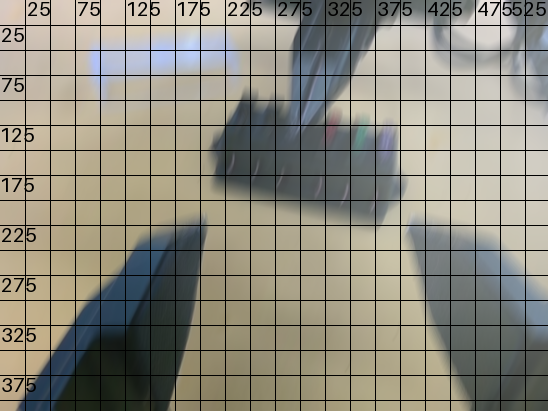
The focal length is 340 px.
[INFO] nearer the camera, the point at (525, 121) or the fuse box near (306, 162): The fuse box near (306, 162)
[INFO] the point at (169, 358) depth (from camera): 72 millimetres
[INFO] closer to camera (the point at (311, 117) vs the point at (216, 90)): The point at (311, 117)
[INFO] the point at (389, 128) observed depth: 187 millimetres
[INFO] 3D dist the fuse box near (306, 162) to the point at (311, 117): 23 millimetres
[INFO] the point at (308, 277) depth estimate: 168 millimetres
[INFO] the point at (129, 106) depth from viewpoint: 220 millimetres
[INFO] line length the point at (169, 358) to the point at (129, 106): 191 millimetres
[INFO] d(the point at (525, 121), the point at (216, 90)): 246 millimetres
